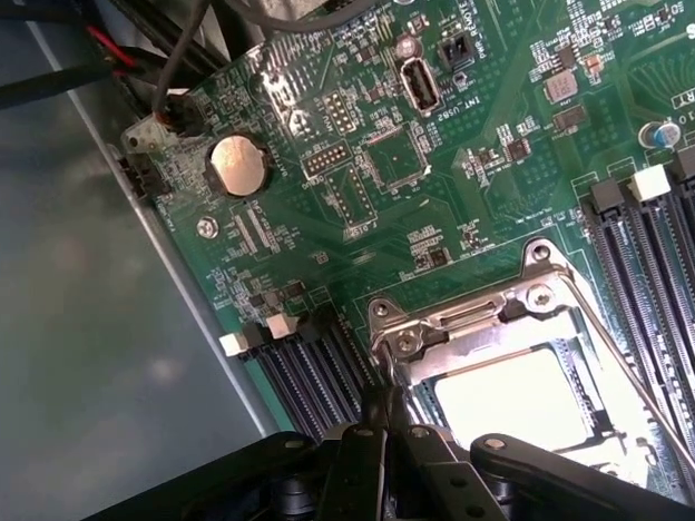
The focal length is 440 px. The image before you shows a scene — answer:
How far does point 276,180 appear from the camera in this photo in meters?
0.15

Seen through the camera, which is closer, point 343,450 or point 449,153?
point 343,450

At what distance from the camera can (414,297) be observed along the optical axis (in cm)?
15.2

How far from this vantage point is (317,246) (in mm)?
155

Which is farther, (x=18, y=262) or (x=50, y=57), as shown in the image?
(x=50, y=57)

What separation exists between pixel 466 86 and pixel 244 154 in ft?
0.24

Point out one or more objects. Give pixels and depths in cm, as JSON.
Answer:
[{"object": "motherboard", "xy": [360, 195], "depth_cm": 14.6}]

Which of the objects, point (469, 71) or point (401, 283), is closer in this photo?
point (469, 71)

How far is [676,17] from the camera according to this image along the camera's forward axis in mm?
114

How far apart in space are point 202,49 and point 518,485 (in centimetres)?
16.4

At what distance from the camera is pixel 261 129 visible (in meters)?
0.15

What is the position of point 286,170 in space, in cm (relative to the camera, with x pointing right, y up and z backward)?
(-2.1, 3.0, -14.9)

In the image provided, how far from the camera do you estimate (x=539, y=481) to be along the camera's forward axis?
0.286ft

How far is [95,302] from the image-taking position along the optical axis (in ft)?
0.42

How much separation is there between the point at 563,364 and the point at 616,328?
20 mm

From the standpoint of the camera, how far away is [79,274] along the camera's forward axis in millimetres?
128

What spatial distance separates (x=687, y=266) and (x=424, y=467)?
0.328 ft

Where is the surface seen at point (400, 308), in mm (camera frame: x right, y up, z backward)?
(19, -17, -154)
